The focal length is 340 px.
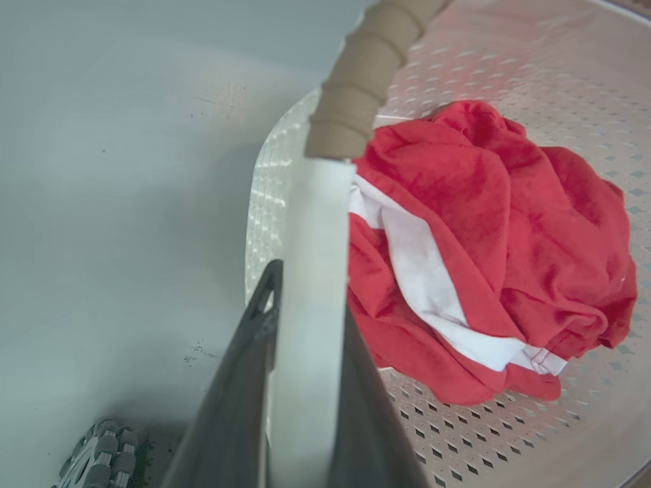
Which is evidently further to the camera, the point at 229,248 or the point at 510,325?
the point at 229,248

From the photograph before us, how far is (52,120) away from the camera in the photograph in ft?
0.92

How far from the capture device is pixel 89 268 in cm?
30.9

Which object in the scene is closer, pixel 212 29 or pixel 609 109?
pixel 609 109

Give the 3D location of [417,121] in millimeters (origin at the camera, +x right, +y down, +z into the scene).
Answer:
(51, -68, 191)

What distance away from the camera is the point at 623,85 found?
18.2 centimetres

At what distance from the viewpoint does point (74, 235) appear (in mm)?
300

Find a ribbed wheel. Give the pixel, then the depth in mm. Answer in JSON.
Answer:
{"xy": [101, 456], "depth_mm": 268}

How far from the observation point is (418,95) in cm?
19.0

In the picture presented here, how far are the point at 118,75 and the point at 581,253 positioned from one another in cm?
38.0

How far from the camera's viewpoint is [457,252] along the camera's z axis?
6.42 inches

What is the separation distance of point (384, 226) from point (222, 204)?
0.730ft

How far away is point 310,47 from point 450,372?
0.32 meters

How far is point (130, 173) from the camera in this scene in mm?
312

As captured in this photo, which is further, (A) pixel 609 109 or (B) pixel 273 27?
(B) pixel 273 27

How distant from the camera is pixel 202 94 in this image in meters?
0.32

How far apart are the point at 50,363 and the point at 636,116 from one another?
1.680 ft

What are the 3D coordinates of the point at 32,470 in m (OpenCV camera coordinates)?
(-0.329, 0.256, 0.321)
